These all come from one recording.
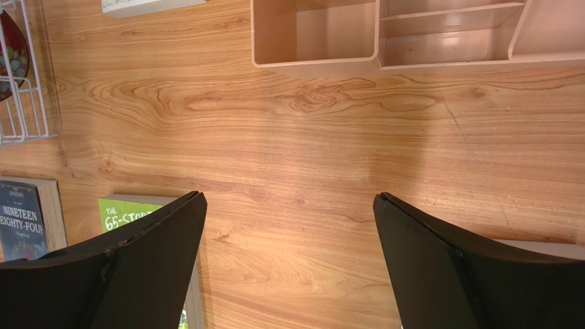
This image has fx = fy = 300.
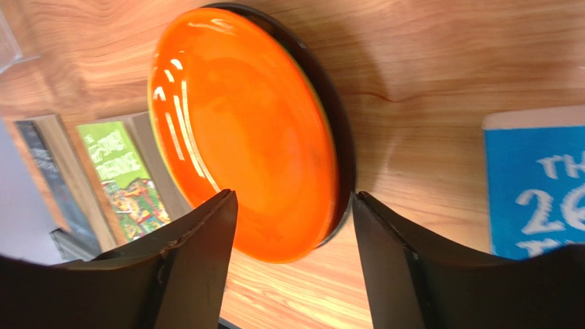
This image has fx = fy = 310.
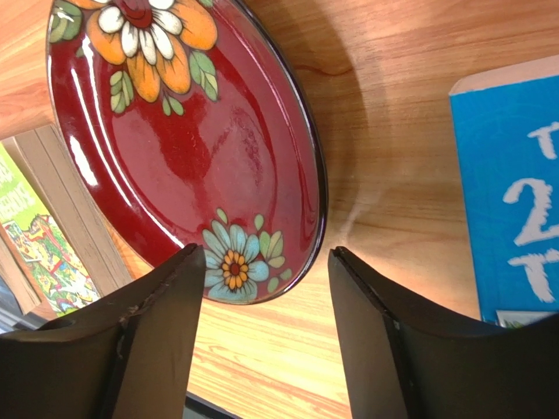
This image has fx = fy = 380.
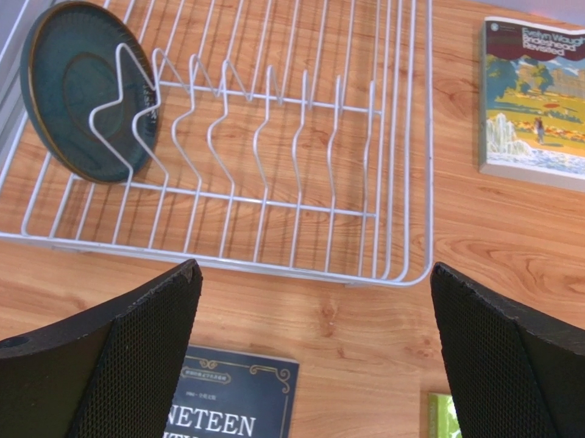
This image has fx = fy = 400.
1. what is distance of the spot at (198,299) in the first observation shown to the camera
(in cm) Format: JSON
{"answer_cm": 36.9}
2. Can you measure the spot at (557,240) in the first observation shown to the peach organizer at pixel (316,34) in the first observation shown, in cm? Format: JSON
{"answer_cm": 26.1}
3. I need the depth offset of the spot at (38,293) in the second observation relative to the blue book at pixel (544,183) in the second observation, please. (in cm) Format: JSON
{"answer_cm": -6.2}
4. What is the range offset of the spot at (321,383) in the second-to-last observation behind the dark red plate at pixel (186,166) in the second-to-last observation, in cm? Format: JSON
{"answer_cm": 4.0}
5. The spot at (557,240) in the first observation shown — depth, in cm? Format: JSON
{"answer_cm": 22.9}
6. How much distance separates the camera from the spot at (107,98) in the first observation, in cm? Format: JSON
{"answer_cm": 37.7}
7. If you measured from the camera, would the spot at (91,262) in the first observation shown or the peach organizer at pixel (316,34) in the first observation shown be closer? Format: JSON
{"answer": "spot at (91,262) in the first observation shown"}
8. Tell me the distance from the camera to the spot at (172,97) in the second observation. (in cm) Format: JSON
{"answer_cm": 20.4}
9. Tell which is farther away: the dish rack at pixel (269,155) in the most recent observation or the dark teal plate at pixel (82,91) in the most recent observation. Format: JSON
{"answer": "dish rack"}
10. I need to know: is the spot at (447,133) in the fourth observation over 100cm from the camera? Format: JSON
{"answer": false}
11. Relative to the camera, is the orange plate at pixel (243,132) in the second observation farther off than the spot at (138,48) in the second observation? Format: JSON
{"answer": false}
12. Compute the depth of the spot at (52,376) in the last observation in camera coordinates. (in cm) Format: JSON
{"answer_cm": 6.8}
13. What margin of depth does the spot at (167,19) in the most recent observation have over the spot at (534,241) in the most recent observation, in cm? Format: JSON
{"answer_cm": 6.7}
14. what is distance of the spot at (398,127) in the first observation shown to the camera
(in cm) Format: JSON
{"answer_cm": 25.9}
